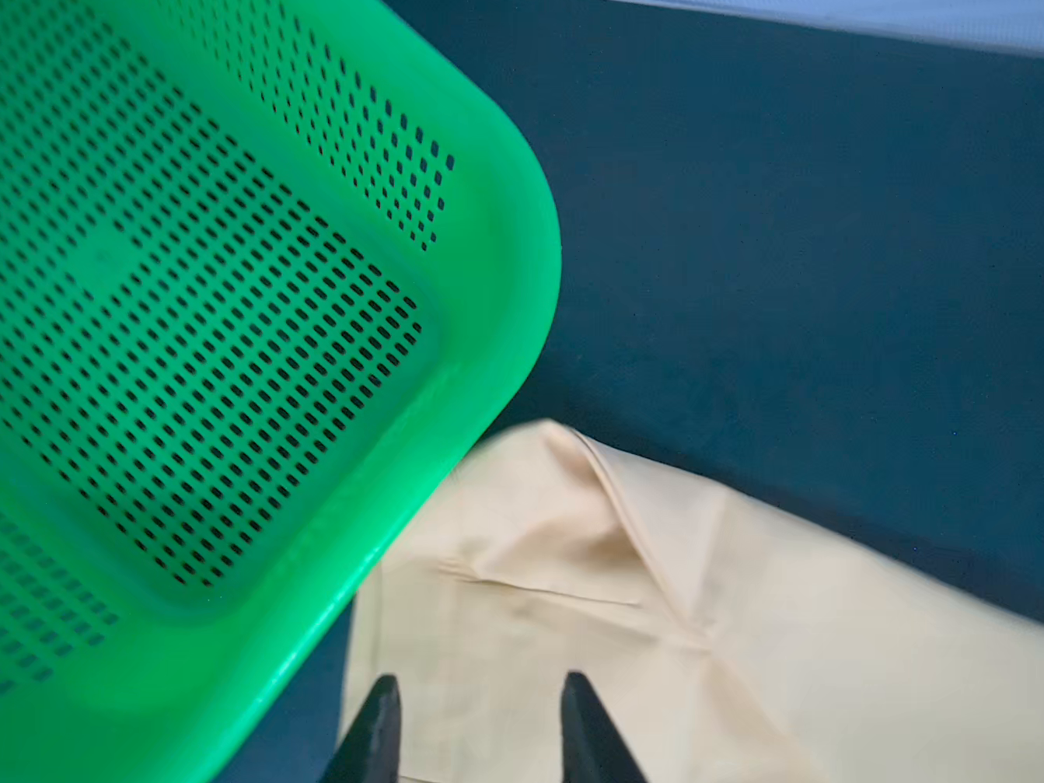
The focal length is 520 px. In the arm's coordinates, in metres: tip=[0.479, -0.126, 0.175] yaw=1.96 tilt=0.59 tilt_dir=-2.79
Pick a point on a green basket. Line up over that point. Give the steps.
Green basket: at (154, 242)
Spot straight below the gripper: (467, 570)
Gap right in the picture ≈ -0.157 m
Gap up in the picture ≈ 0.151 m
Picture right, in the arm's axes = (cos(yaw), sin(yaw)) = (cos(1.96), sin(1.96)) = (-0.379, 0.925)
Picture up, in the arm's axes = (-sin(yaw), cos(yaw)) = (-0.925, -0.379)
Move = gap right × picture right + gap up × picture up = -0.157 × (-0.379, 0.925) + 0.151 × (-0.925, -0.379) = (-0.080, -0.202) m
New position = tip + move = (0.479, -0.126) + (-0.080, -0.202) = (0.399, -0.328) m
Distance to move = √((-0.080)² + (-0.202)²) = 0.217 m
Lined up before moving (within 0.02 m)? 0.217 ≥ 0.02, so no
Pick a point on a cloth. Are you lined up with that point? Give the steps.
Cloth: at (879, 738)
Spot straight below the gripper: (467, 570)
Gap right in the picture ≈ 0.206 m
Gap up in the picture ≈ -0.078 m
Picture right, in the arm's axes = (cos(yaw), sin(yaw)) = (cos(1.96), sin(1.96)) = (-0.379, 0.925)
Picture up, in the arm's axes = (-sin(yaw), cos(yaw)) = (-0.925, -0.379)
Move = gap right × picture right + gap up × picture up = 0.206 × (-0.379, 0.925) + (-0.078) × (-0.925, -0.379) = (-0.006, 0.220) m
New position = tip + move = (0.479, -0.126) + (-0.006, 0.220) = (0.473, 0.094) m
Distance to move = √((-0.006)² + 0.220²) = 0.220 m
Lined up (within 0.02 m)? 0.220 ≥ 0.02, so no
